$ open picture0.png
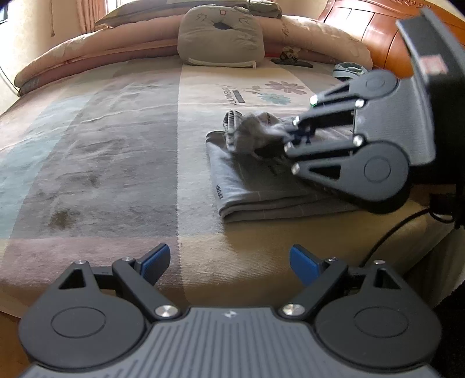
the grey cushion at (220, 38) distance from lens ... 582 millimeters.
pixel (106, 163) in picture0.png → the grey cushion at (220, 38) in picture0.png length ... 597 millimeters.
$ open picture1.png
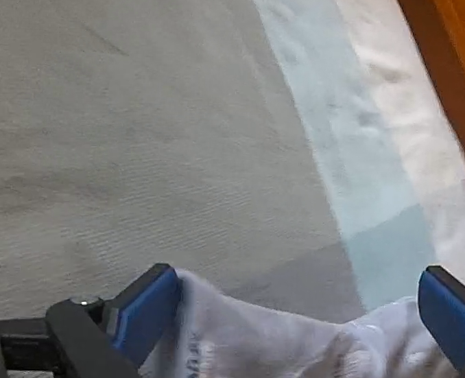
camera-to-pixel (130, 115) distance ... 189 millimeters.
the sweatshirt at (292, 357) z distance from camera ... 193 millimeters.
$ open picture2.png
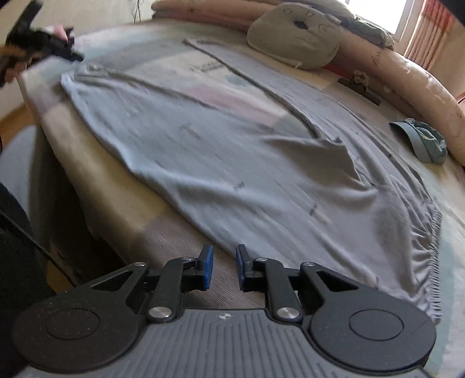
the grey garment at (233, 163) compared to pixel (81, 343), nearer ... Pixel (81, 343).
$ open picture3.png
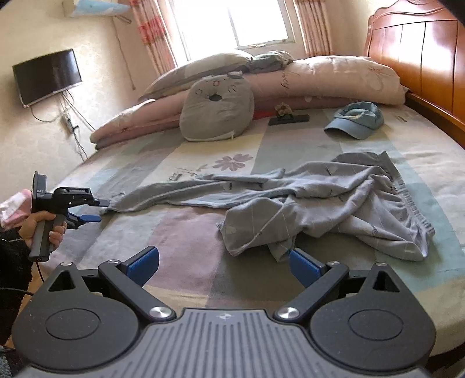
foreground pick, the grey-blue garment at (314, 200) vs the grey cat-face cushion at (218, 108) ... The grey-blue garment.
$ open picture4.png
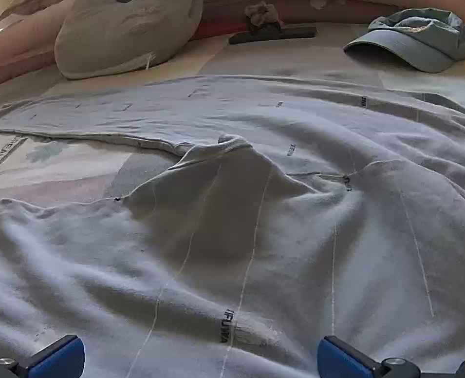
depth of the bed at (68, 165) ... 339 millimeters.
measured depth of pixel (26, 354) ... 154 millimeters.
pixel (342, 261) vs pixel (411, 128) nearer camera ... Pixel (342, 261).
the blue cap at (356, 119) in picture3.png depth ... 560 millimeters.
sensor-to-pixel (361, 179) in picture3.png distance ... 360 millimeters.
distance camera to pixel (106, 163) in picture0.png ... 255 millimeters.
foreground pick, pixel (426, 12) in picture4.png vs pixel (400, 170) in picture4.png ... Pixel (400, 170) in picture4.png.
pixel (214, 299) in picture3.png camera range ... 279 millimeters.
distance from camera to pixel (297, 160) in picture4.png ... 254 millimeters.
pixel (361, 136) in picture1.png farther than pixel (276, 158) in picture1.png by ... 115 millimeters.
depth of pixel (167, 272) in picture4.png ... 189 millimeters.
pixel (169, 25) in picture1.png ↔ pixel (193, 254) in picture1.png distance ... 106 millimeters.
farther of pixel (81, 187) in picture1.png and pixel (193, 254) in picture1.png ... Pixel (193, 254) in picture1.png.
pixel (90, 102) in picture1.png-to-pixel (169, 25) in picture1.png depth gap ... 52 millimeters.
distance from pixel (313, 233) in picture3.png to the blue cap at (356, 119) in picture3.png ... 495 millimeters.
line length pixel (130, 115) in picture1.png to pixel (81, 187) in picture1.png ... 41 millimeters.
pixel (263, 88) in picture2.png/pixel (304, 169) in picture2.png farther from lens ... Pixel (263, 88) in picture2.png.
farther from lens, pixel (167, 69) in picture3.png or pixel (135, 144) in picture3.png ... Pixel (167, 69) in picture3.png.
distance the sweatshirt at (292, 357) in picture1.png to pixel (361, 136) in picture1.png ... 226 millimeters.
